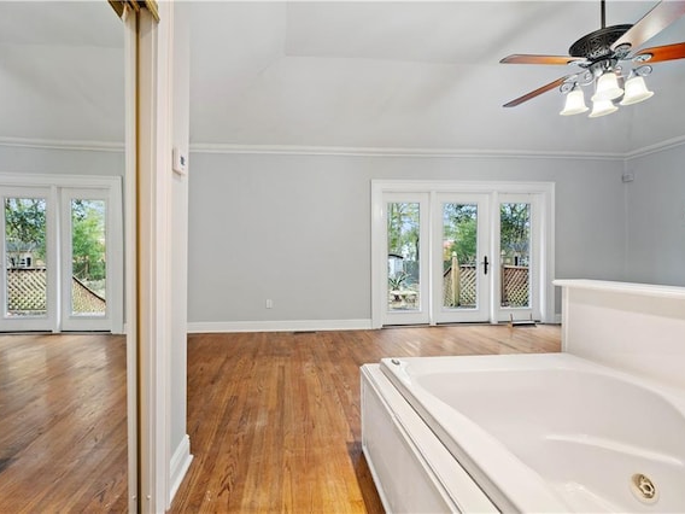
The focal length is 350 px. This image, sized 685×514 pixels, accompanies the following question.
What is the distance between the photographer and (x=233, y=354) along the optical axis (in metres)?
3.55

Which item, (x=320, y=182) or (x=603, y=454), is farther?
(x=320, y=182)

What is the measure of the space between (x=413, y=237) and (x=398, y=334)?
1.38 metres

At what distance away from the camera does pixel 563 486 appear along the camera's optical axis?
4.76 ft

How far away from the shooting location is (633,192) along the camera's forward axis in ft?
16.7

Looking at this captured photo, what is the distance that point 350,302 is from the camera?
4.69 metres

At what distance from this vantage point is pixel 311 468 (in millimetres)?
1669

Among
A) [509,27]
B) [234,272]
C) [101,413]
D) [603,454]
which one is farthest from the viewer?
[234,272]

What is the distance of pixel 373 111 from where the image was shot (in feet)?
13.7

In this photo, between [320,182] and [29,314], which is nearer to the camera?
[29,314]

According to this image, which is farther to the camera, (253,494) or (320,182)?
(320,182)

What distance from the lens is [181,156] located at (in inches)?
61.8

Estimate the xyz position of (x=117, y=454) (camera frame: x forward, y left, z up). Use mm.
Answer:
(1232, 805, -705)

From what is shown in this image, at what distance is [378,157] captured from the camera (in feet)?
15.6

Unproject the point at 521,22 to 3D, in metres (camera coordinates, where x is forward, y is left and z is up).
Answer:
(3.06, -1.54, 2.02)

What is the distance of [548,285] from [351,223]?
2.95 metres

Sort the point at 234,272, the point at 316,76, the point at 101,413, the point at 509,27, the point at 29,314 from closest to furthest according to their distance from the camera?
1. the point at 29,314
2. the point at 101,413
3. the point at 509,27
4. the point at 316,76
5. the point at 234,272

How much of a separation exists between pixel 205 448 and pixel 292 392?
83 cm

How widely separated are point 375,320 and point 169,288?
3551mm

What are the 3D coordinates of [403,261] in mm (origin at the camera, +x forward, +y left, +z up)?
(4898, -842, -60)

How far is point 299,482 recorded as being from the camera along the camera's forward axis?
1.57 meters

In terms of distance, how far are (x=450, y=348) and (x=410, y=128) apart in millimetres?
2703

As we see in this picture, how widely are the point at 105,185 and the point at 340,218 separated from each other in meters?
3.67
